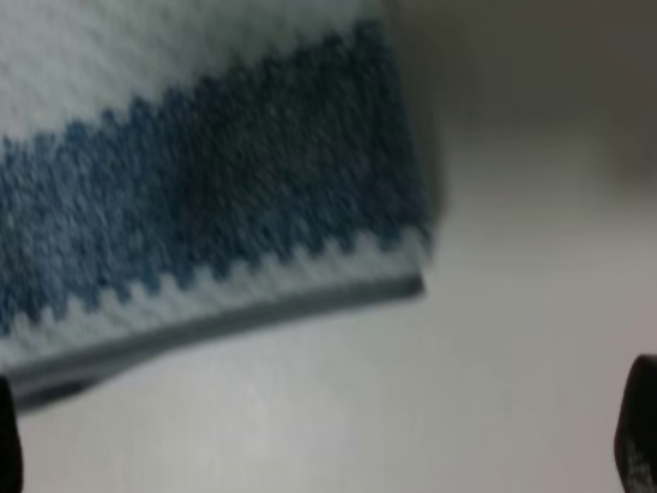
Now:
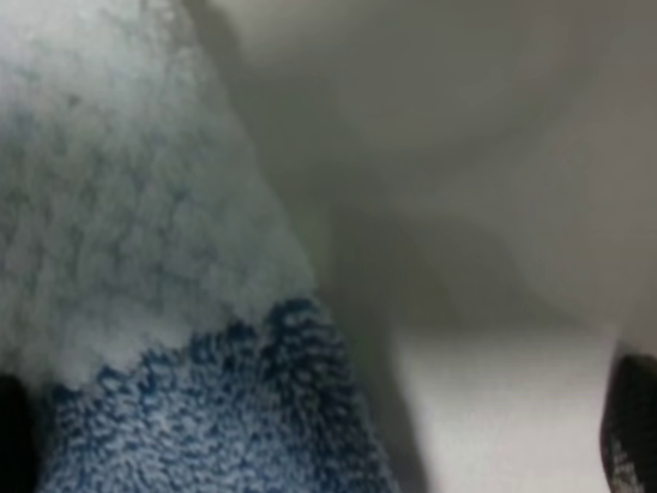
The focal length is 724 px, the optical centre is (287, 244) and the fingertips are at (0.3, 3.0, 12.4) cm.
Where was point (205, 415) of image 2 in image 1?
[301, 107]
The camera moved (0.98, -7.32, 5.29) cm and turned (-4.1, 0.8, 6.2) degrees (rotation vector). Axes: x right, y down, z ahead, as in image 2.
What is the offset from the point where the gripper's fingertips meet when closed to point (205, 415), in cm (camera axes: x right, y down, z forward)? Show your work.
Match in image 1: (301, 107)
Lens distortion: small
Corrected for the turn = (301, 107) rotated by (4.1, -0.8, -6.2) degrees = (273, 52)
Disparity in y = 52 − 415 = -363 px
Pixels from centre = 52 − 244 = -192 px
Depth = (focal length × move down − pixels from centre × move ahead) / disparity = (724 × (-7.32) − (-192) × 5.29) / (-363) = (-5299.68 − (-1015.68)) / (-363) = -4284 / (-363) = 11.8 cm
Right of the camera = (x − centre x) × depth / focal length = (205 − 287) × 11.8 / 724 = -1.3 cm
Down from the camera = (y − centre y) × depth / focal length = (415 − 244) × 11.8 / 724 = 2.8 cm
Offset = (right, down, depth) − fingertips = (-1.3, 2.8, 11.8) − (0.3, 3.0, 12.4) = (-1.6, -0.2, -0.6) cm
Between the fingers? yes
